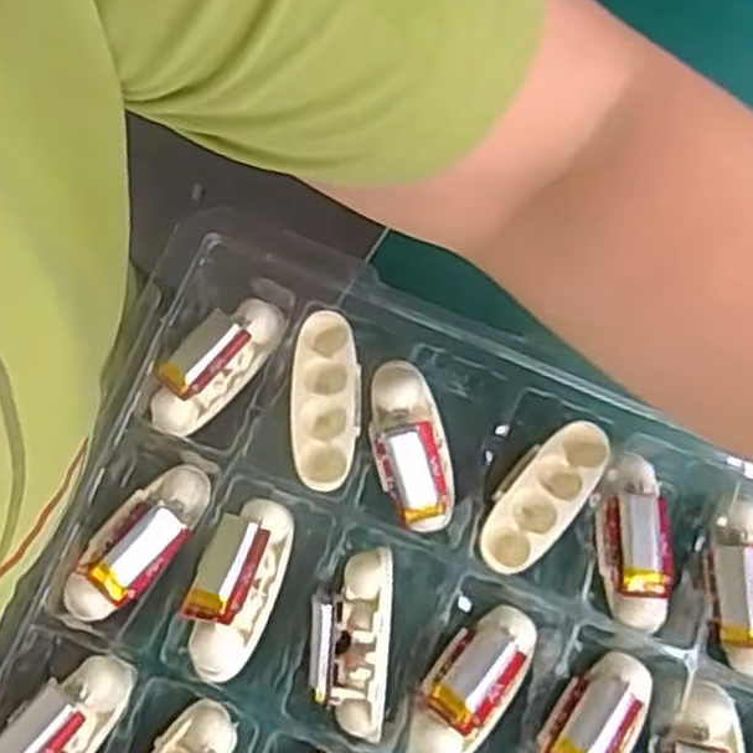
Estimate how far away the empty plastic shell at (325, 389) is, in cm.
35.9
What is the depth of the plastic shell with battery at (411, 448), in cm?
34.3
